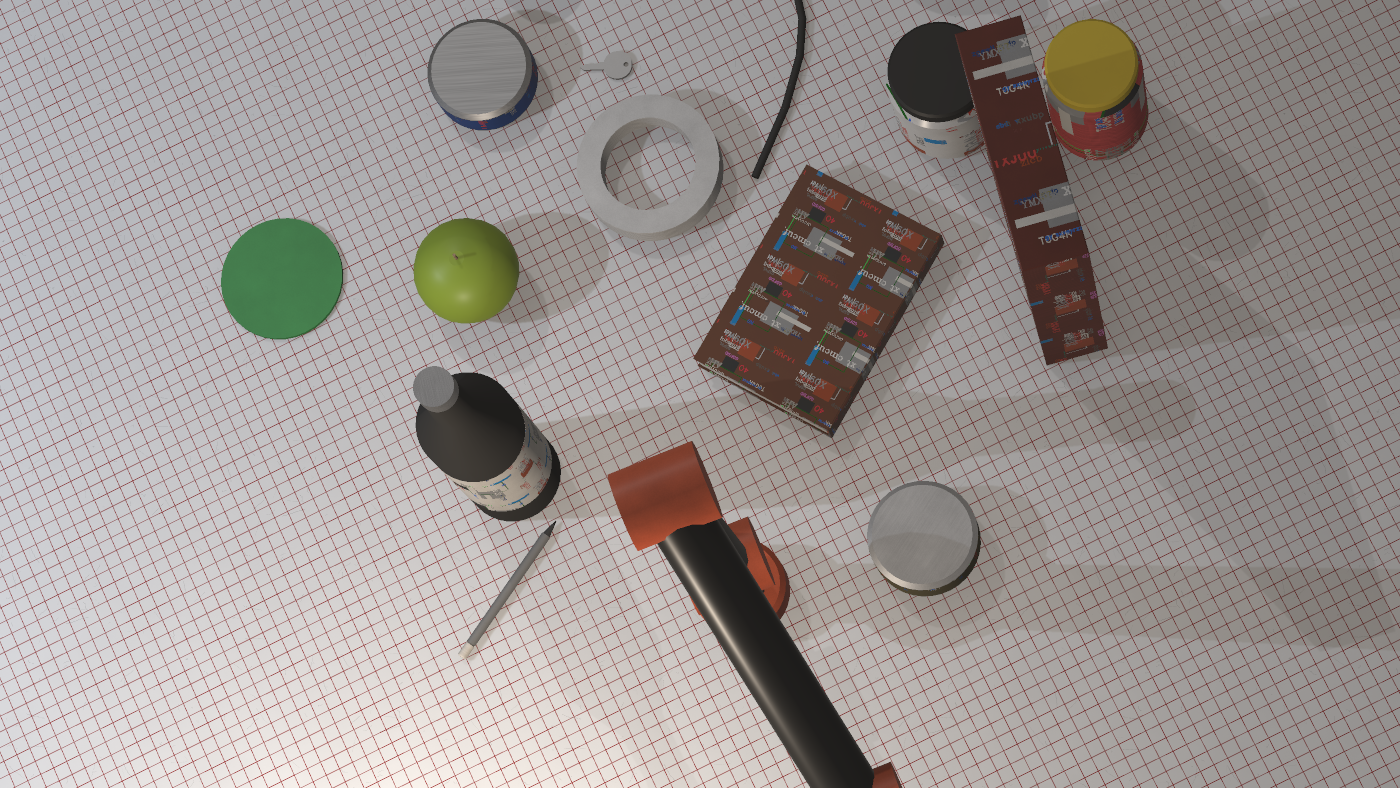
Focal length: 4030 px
1. From the camera, how far is the coaster @ (282,278)?
Approx. 3.22 m
2. What distance separates the can @ (482,74) from the coaster @ (282,278)?
Approx. 0.23 m
3. How far is point (1097,74) from the pen @ (506,592)?
Approx. 0.61 m
4. What's the z-distance of point (741,513) from the camera?
Approx. 3.13 m
5. So is the can @ (482,74) further from the camera than 7 m, would you say? Answer yes or no.
No
6. Please compute the straight-line distance between point (807,198) and point (742,293).
Approx. 0.09 m
